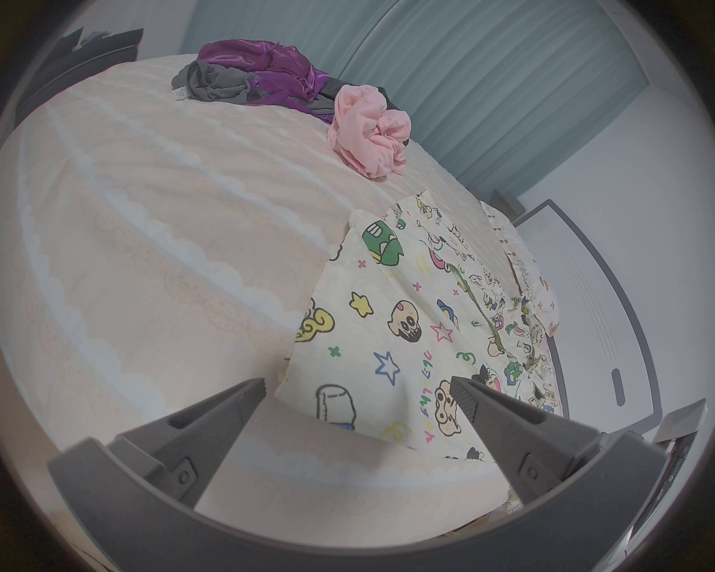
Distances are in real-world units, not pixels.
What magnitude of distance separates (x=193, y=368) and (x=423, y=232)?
283mm

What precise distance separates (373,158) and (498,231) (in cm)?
89.8

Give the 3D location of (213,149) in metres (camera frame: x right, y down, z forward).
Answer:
(-0.146, -0.139, 0.141)

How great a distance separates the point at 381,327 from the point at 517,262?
82.4 cm

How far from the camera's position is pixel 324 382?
0.107 metres

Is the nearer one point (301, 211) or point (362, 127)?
point (301, 211)

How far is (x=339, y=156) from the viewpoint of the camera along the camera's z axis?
0.265m

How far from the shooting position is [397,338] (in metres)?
0.155

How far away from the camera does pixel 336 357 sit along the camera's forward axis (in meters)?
0.119

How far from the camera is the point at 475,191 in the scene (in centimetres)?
135.4

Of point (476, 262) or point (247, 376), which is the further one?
point (476, 262)

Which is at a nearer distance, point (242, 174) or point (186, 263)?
point (186, 263)

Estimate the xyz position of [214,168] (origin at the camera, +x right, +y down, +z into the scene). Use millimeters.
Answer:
(-129, -106, 133)

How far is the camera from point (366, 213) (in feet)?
0.642

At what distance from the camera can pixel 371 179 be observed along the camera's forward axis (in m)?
0.281

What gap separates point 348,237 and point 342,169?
13.7 cm

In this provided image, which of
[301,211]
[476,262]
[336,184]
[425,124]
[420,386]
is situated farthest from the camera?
[425,124]

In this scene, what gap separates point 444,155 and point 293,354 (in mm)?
1660

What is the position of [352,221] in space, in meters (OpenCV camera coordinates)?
(-0.004, -0.064, 0.186)

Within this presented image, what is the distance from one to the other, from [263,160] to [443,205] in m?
0.440

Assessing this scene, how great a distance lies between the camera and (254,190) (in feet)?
0.486

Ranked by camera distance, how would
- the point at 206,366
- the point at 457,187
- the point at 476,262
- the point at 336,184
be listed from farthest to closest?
the point at 457,187
the point at 476,262
the point at 336,184
the point at 206,366

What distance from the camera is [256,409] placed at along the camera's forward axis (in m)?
0.081
